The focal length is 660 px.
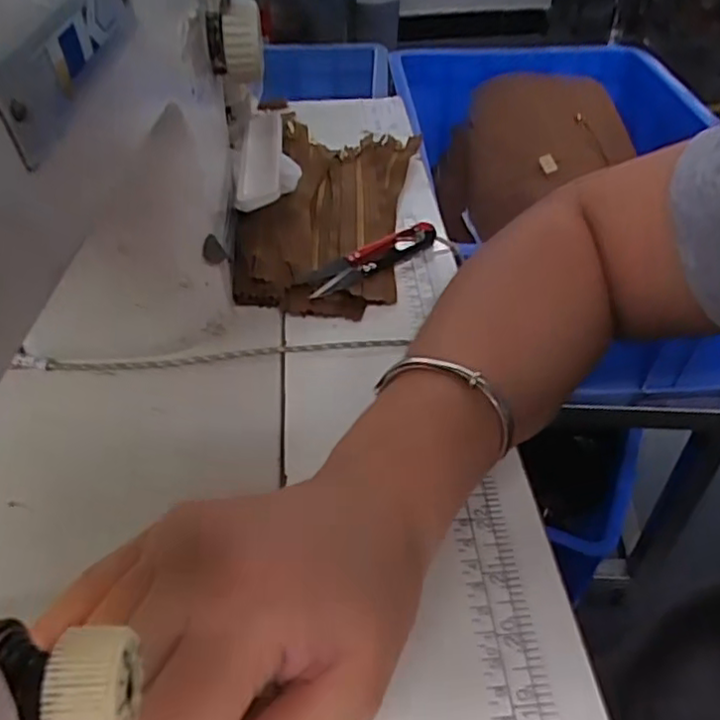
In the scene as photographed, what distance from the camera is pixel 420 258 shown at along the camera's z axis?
42.6cm

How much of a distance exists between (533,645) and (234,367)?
0.20m

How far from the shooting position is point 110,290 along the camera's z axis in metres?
0.33

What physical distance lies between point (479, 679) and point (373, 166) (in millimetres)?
374

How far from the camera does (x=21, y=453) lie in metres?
0.31

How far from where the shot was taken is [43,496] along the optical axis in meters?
0.30

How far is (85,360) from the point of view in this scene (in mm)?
357

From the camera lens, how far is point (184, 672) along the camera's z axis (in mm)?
164

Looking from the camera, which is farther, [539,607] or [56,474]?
[56,474]

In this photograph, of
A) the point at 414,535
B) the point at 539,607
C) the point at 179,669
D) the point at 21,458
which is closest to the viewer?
the point at 179,669

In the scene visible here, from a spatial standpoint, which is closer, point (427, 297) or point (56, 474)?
point (56, 474)

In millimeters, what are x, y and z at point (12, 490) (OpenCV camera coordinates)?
(-155, 58, 295)

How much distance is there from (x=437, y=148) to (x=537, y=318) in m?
0.73

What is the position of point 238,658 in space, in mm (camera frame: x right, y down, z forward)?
(-31, 76, 168)

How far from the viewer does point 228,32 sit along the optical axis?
336 millimetres

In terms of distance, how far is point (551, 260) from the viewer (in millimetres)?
313

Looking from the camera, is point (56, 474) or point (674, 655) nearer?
point (56, 474)

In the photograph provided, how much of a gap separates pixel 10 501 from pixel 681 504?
2.467ft

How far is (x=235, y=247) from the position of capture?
395mm

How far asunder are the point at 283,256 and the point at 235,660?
273 millimetres

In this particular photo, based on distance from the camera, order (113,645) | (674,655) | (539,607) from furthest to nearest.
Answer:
(674,655)
(539,607)
(113,645)

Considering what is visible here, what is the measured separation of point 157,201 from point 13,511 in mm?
150

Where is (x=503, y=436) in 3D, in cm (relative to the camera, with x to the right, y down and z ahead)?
(5.9, 3.2, 27.3)
